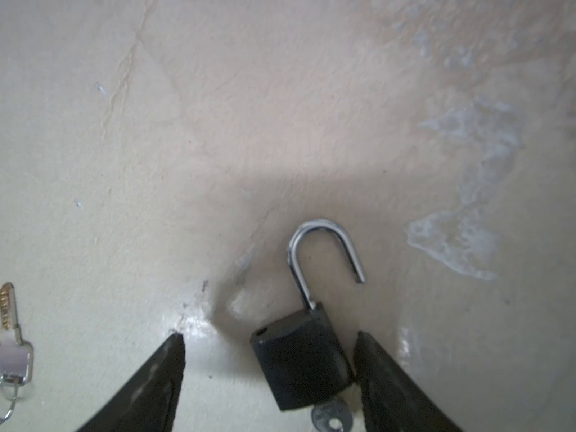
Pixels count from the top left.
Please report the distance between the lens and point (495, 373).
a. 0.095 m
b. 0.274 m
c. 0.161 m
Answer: a. 0.095 m
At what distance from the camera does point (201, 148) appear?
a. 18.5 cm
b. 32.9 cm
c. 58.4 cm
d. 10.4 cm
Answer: d. 10.4 cm
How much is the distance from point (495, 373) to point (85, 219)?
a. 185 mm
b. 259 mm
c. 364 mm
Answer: a. 185 mm
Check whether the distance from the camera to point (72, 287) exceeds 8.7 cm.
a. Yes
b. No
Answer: a. Yes
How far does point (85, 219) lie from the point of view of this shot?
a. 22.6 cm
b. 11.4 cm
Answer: b. 11.4 cm
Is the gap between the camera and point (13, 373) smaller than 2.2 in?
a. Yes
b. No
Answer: b. No
